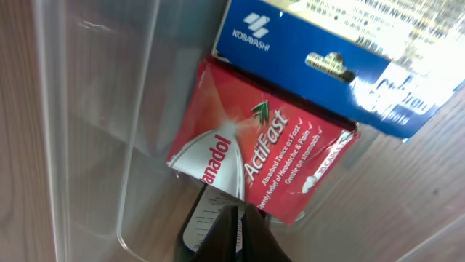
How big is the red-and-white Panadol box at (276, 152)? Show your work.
Real span ~ 7.7 cm
Endpoints: (186, 112), (325, 175)
Apparent span = sqrt((325 - 186)**2 + (175 - 112)**2) = 153 px
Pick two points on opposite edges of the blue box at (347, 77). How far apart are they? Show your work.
Real span ~ 9.8 cm
Endpoints: (222, 25), (434, 113)
Apparent span = sqrt((434 - 222)**2 + (113 - 25)**2) = 230 px
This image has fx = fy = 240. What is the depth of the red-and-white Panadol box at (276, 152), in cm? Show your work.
Depth = focal length * real span / apparent span = 240 * 7.7 / 153 = 12.1 cm
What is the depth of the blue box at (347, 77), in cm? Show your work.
Depth = focal length * real span / apparent span = 240 * 9.8 / 230 = 10.2 cm
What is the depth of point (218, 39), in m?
0.105
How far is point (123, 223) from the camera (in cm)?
24.9
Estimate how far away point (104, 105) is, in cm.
18.3
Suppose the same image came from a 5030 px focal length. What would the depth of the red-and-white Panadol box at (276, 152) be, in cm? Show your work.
Depth = focal length * real span / apparent span = 5030 * 7.7 / 153 = 253.1 cm
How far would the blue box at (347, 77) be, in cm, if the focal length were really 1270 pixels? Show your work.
Depth = focal length * real span / apparent span = 1270 * 9.8 / 230 = 54.1 cm
